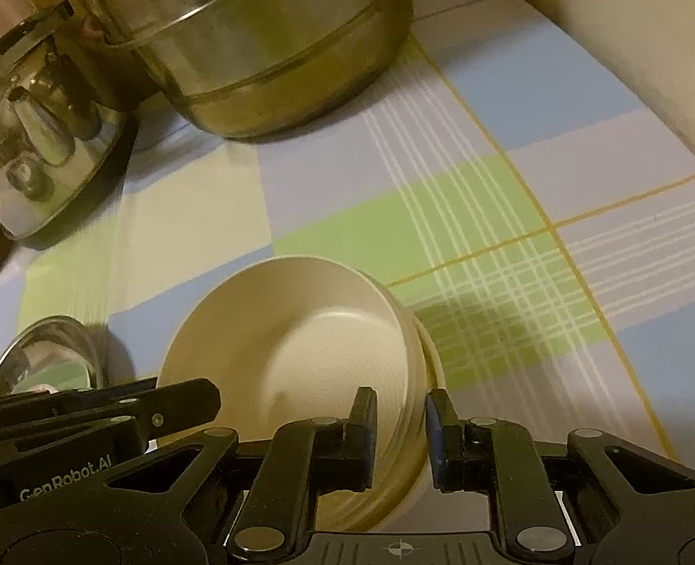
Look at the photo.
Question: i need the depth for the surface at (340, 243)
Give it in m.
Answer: 0.326 metres

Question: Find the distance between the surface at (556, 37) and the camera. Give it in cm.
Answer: 35.1 centimetres

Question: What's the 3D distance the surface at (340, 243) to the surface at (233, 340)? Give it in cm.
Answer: 14.4 centimetres

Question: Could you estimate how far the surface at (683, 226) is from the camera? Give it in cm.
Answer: 23.3 centimetres

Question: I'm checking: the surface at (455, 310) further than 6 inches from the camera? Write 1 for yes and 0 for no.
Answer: 1

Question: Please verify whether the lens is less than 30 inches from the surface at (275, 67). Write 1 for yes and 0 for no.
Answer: 1

